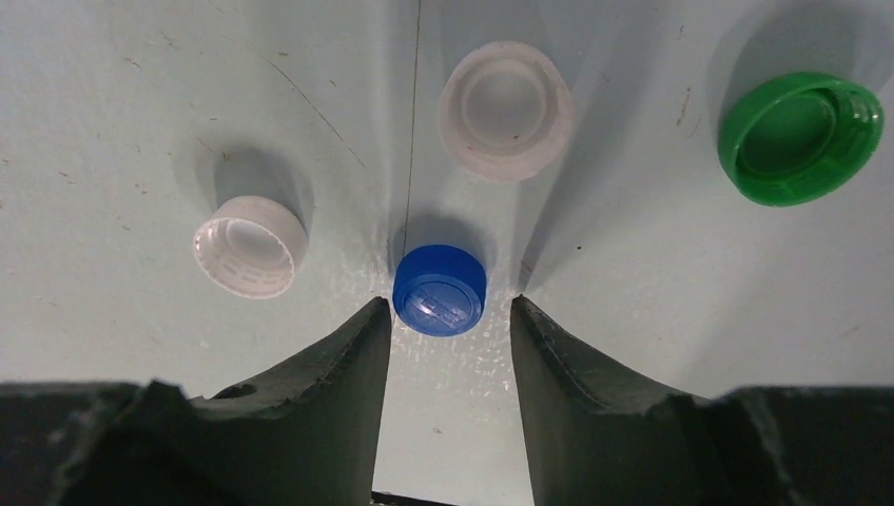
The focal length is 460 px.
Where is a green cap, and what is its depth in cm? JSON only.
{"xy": [802, 129], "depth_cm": 10.8}
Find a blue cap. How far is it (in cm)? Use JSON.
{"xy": [439, 279], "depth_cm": 13.7}
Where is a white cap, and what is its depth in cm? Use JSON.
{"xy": [250, 242], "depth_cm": 14.6}
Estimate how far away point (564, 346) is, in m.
0.100
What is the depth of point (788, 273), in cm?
13.9
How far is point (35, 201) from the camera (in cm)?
14.7
